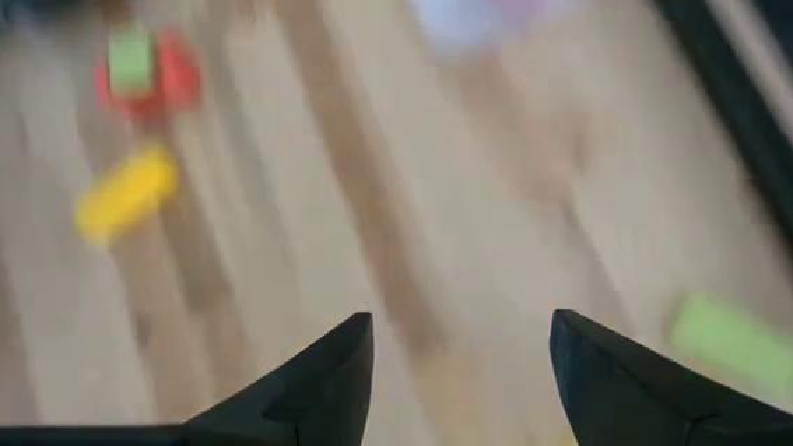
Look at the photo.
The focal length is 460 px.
the green cube at 132,48 left or right of hand:
left
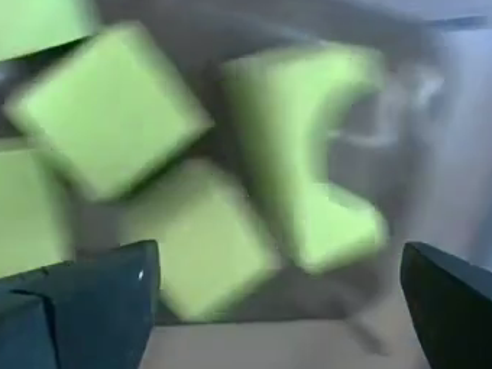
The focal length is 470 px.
the block at 109,112 left or right of hand:
left
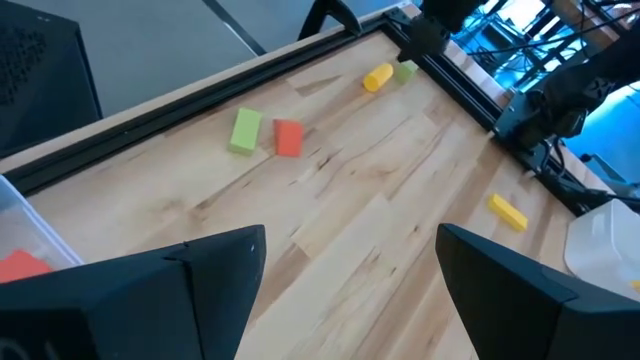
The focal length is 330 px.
the green block at 243,140 left or right of hand:
left
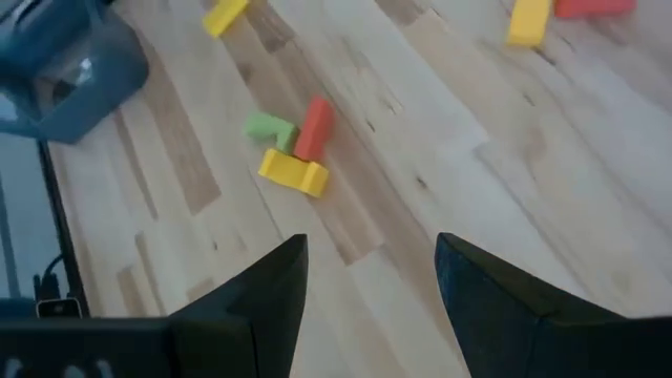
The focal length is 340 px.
the red block at 316,130 left or right of hand:
left
